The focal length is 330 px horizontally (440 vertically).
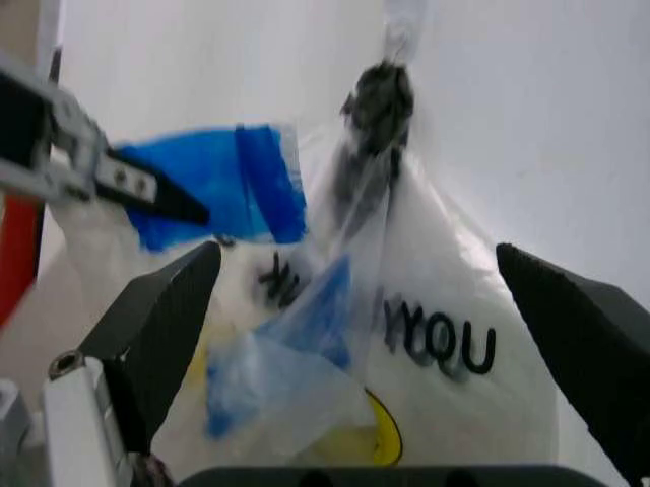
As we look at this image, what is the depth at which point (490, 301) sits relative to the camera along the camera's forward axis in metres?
0.246

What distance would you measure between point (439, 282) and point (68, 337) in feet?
2.367

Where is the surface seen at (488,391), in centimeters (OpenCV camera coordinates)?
(12.4, 8.1, 24.5)

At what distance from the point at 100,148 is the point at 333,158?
20.5 cm

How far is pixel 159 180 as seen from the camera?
0.602 feet

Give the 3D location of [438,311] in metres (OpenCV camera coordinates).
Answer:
(0.096, 0.040, 0.270)

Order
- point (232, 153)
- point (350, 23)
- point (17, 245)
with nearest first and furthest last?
1. point (232, 153)
2. point (350, 23)
3. point (17, 245)

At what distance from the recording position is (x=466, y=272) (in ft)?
0.849

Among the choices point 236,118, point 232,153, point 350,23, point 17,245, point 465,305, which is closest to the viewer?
point 232,153

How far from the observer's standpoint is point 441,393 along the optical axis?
0.268m

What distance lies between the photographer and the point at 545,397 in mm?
223

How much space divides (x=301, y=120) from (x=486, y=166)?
0.200 metres

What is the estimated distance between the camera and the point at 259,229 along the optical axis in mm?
206

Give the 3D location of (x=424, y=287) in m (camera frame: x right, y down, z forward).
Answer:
(0.087, 0.026, 0.280)

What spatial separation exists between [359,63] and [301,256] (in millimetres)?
161

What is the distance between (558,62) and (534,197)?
0.080 m

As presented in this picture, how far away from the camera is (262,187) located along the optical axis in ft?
0.640

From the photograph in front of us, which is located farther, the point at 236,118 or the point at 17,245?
the point at 17,245

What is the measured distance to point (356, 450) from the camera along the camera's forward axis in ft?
0.995

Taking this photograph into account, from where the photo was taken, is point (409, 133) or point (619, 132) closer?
point (619, 132)

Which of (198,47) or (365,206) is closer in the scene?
(365,206)

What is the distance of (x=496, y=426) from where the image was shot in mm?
243

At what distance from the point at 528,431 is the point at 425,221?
138 mm
